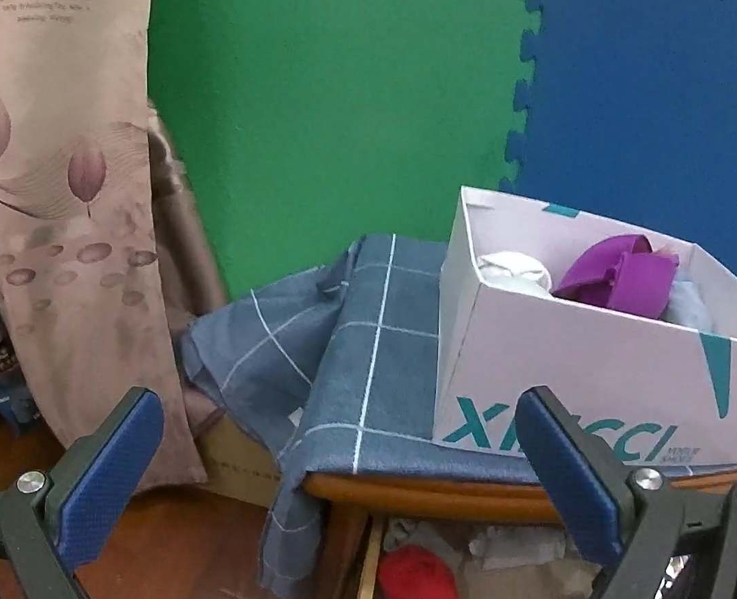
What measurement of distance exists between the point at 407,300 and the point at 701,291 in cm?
33.2

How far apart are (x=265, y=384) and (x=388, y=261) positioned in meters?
0.230

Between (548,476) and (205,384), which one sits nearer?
(548,476)

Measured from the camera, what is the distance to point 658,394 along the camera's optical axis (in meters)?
0.209

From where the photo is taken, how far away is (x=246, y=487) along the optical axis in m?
0.644

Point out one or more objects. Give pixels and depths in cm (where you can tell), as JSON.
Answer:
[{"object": "blue mat", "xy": [705, 77]}, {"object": "floral curtain", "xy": [70, 186], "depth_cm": 44.8}, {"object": "green mat", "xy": [336, 29], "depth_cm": 51.4}, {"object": "wooden floor", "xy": [179, 555], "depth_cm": 55.5}, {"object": "purple garment", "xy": [623, 279], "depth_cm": 29.1}]

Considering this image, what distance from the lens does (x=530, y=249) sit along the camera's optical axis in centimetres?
40.9

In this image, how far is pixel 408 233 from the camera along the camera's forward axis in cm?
64.7

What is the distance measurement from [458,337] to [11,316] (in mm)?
564

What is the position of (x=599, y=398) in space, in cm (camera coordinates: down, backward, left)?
(6.0, -21.8, -13.7)

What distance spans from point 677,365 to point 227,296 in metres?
0.643

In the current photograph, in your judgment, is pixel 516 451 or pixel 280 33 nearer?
pixel 516 451

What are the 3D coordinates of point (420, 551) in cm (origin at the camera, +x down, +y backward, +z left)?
(22.2, -32.1, -4.9)

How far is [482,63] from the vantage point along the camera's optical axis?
0.504m

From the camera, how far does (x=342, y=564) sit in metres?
0.347

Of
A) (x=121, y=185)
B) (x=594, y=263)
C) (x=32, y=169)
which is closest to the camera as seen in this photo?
(x=594, y=263)

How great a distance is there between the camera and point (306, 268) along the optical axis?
695 millimetres

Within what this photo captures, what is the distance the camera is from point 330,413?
0.888 feet
